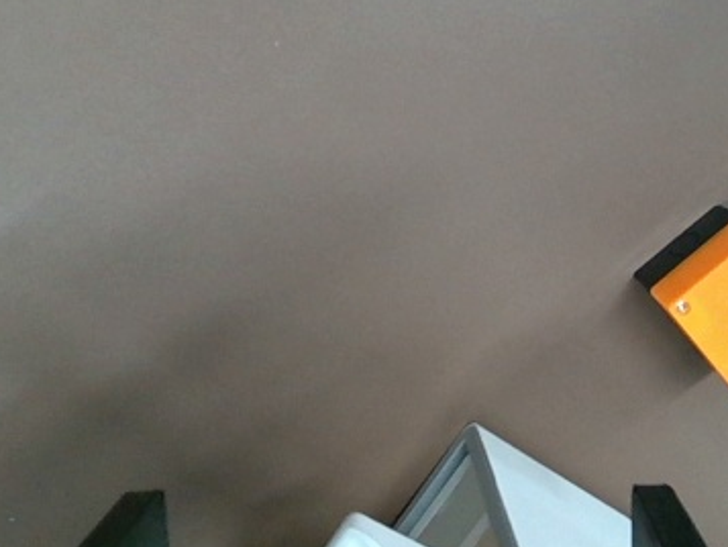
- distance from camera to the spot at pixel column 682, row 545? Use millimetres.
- 123 millimetres
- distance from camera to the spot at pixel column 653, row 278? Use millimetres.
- 462 millimetres
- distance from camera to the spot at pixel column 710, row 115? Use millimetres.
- 452 millimetres
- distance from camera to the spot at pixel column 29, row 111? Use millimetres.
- 455 millimetres
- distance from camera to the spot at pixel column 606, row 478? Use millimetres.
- 525 millimetres
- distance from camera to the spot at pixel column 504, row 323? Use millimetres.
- 492 millimetres
